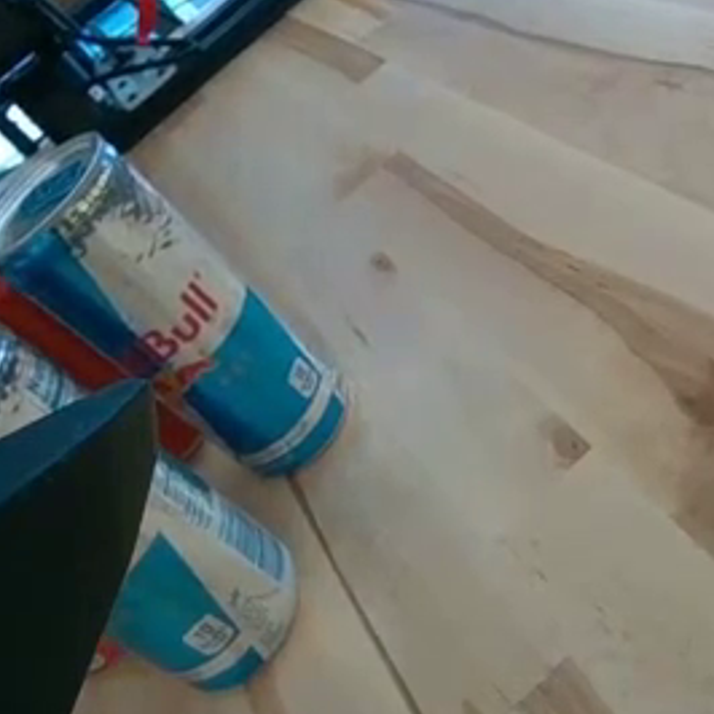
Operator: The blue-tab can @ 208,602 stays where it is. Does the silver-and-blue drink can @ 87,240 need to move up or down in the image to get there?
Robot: down
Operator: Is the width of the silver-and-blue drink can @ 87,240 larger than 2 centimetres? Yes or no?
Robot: Yes
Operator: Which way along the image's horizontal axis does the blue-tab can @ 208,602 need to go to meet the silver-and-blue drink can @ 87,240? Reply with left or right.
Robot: left
